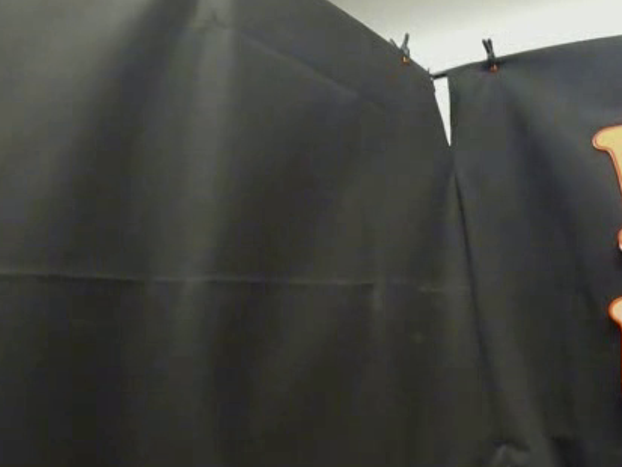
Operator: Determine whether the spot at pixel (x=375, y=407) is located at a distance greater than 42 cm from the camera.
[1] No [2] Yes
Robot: [2] Yes
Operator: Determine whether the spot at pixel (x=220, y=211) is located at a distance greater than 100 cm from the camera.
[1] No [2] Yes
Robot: [1] No
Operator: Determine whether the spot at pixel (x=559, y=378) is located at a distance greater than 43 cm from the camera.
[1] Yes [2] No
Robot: [1] Yes
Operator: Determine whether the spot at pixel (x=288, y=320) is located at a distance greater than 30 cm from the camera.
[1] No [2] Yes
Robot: [2] Yes
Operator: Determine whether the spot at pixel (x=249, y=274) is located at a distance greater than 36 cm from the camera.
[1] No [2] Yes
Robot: [2] Yes
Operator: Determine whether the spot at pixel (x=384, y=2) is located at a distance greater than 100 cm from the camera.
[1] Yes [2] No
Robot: [1] Yes
